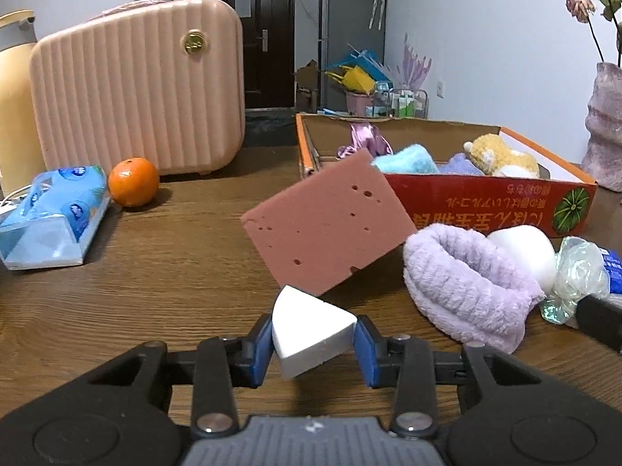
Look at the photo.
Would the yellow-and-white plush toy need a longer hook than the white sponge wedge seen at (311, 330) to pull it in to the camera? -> Yes
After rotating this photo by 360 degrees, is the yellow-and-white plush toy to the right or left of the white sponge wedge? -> Right
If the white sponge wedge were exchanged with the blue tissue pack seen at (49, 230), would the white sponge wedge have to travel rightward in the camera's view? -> No
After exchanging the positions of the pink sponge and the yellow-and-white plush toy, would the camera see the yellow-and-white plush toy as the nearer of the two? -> Yes
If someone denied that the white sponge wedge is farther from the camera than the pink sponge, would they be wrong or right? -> Right
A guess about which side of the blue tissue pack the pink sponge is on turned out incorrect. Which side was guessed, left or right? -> Left
